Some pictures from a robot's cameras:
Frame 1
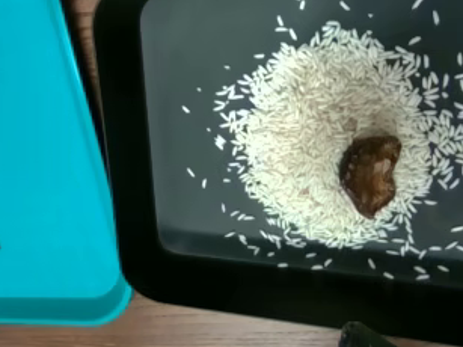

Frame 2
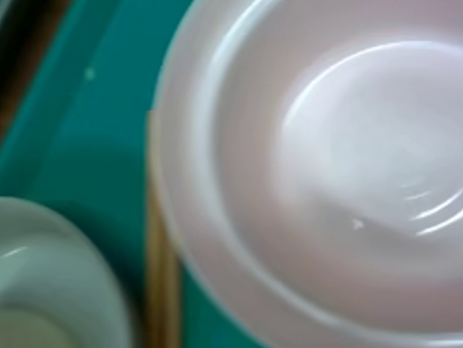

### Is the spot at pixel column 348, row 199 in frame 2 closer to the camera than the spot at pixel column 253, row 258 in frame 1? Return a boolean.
true

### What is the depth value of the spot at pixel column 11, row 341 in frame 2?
20.2 cm

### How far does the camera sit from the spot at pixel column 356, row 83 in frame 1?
26.8 cm

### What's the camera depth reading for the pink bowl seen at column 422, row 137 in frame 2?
24.5 cm

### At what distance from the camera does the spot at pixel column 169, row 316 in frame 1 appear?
35.8 cm

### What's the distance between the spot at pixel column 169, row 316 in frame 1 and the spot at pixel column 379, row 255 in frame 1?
15.3 cm

